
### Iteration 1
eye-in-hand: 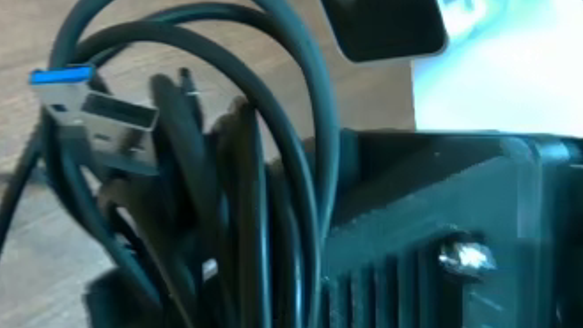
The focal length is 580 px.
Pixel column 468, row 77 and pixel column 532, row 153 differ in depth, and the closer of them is pixel column 532, row 153.

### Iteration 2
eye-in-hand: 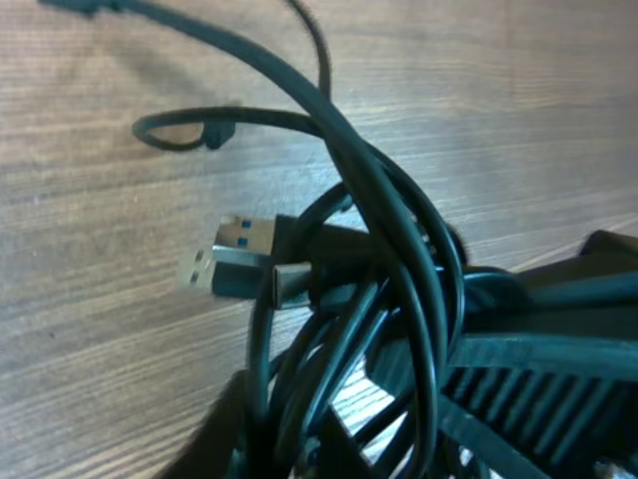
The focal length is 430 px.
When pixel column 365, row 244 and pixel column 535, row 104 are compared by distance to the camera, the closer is pixel column 365, row 244.

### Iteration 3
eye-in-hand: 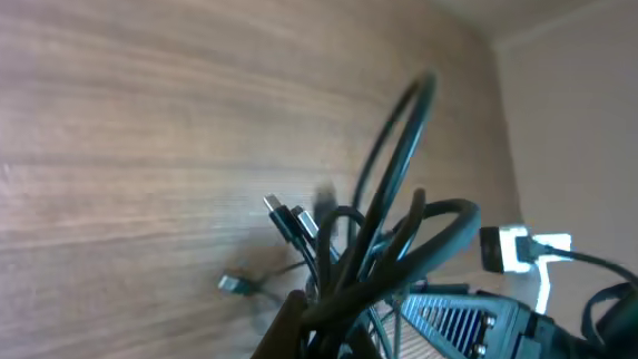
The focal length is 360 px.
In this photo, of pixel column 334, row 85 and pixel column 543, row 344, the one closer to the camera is pixel column 543, row 344.
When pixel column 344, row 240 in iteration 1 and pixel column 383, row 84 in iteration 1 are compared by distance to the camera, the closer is pixel column 344, row 240 in iteration 1.

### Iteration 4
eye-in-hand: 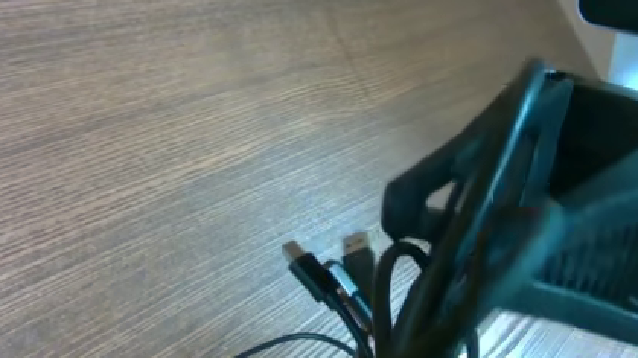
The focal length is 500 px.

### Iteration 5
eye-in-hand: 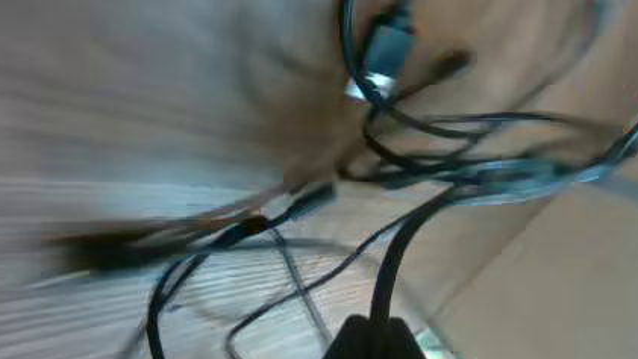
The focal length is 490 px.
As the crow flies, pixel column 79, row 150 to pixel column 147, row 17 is 4 centimetres.
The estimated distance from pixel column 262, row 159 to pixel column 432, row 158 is 11 centimetres.

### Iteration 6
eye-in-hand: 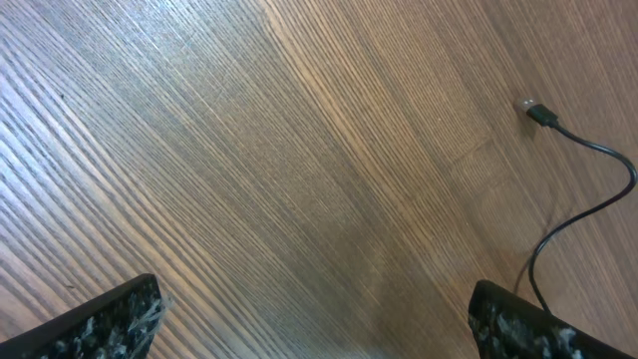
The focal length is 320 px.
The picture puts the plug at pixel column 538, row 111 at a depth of 25 centimetres.
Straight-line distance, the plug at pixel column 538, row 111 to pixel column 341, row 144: 16 centimetres.
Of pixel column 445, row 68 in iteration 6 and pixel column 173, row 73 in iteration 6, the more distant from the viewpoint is pixel column 445, row 68 in iteration 6.
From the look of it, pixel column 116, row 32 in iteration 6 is 19 centimetres from the camera.
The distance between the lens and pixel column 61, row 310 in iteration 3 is 23 centimetres.
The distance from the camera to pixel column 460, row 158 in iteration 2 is 31 centimetres.
